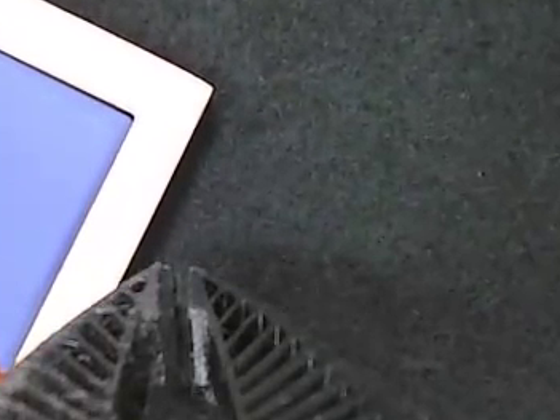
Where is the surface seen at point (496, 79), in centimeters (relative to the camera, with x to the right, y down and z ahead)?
(4.1, -2.5, 14.1)

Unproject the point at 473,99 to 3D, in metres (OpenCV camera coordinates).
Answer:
(0.037, -0.021, 0.140)

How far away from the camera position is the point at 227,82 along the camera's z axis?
13.1 centimetres

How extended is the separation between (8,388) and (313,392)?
4.1 cm

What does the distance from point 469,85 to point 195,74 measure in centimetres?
5.2

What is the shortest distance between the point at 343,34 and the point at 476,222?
0.147 ft

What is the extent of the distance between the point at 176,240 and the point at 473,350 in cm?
6.3

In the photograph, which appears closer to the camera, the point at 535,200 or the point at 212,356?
the point at 212,356

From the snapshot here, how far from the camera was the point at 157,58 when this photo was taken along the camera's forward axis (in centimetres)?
12.6

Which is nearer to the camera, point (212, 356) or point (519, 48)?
point (212, 356)

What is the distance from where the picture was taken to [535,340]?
150mm

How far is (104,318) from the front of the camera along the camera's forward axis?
11.2 cm

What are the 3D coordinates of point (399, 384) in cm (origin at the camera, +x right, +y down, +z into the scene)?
(2.3, 3.4, 14.5)

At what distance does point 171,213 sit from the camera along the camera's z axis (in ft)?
0.432

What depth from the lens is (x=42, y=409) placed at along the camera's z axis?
0.304ft

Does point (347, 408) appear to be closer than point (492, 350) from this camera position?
Yes

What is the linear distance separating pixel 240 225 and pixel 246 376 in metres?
0.038

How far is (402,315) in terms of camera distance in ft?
0.469

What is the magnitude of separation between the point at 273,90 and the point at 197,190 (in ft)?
0.076

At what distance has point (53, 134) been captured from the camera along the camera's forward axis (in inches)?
4.85

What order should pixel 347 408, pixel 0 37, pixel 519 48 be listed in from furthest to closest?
pixel 519 48 → pixel 0 37 → pixel 347 408

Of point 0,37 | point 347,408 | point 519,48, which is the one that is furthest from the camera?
point 519,48

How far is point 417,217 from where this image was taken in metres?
0.141
